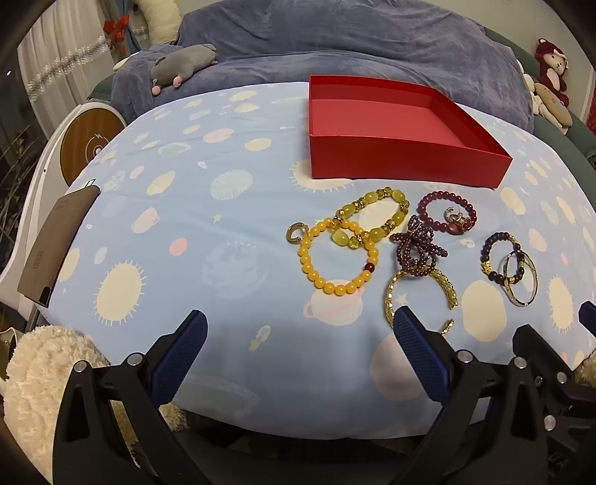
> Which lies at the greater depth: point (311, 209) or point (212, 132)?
point (212, 132)
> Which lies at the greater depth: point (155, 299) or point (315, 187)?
point (315, 187)
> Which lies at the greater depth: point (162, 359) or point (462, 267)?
point (462, 267)
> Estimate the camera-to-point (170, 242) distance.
7.5 inches
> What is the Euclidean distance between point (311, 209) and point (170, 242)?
5.3 inches
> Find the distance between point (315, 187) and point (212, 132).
8.5 inches
